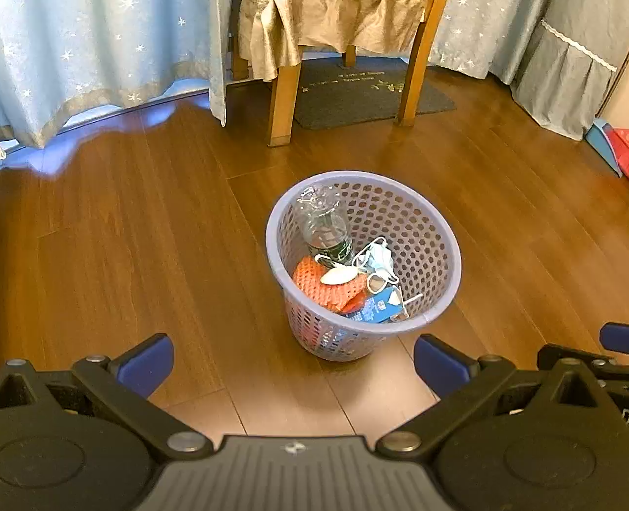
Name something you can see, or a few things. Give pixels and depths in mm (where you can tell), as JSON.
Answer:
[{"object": "wooden chair", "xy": [334, 10], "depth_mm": 547}, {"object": "clear plastic bottle", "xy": [324, 226]}, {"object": "blue wrapper", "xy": [375, 310], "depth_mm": 480}, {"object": "crumpled blue face mask", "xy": [378, 258], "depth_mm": 524}, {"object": "dark mat", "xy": [368, 94], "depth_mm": 1037}, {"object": "lilac perforated waste basket", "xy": [444, 251], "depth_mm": 460}]

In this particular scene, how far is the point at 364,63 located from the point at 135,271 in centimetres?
103.0

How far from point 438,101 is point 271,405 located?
1050 millimetres

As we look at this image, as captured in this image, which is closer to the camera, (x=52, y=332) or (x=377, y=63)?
(x=52, y=332)

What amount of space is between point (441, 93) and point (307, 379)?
105.8cm

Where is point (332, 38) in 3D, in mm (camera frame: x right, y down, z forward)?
(37, -398, 590)

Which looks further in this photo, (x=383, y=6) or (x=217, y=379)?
(x=383, y=6)

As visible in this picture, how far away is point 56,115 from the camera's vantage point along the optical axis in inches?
27.63

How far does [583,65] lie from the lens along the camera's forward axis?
94.3 centimetres

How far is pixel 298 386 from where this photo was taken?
52.8cm

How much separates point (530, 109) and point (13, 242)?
1.708 meters

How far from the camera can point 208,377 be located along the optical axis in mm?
515

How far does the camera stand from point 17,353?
463 millimetres

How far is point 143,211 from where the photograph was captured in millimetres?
675

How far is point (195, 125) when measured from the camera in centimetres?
85.0

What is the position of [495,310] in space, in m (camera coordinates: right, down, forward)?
(0.357, 0.110, 0.655)

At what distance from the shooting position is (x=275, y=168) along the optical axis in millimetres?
791

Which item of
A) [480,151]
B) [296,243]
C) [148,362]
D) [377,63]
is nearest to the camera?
[148,362]
